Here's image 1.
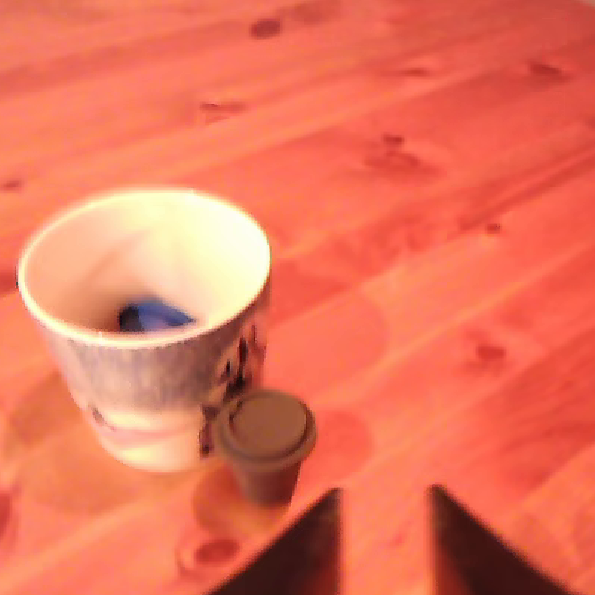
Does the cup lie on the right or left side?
left

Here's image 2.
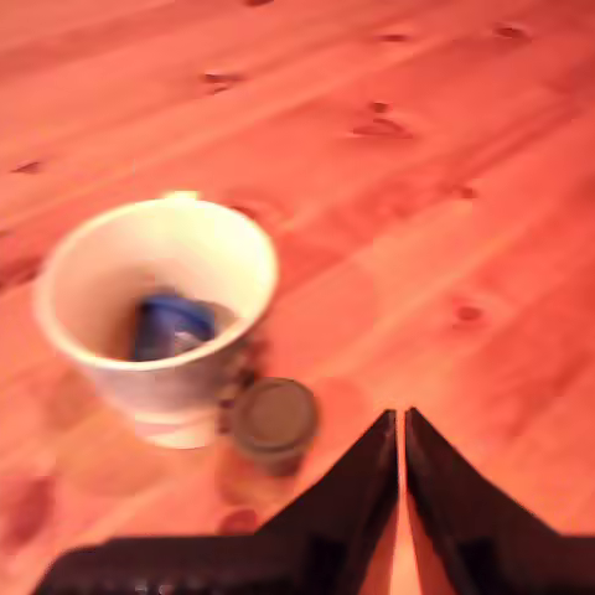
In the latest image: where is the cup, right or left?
left

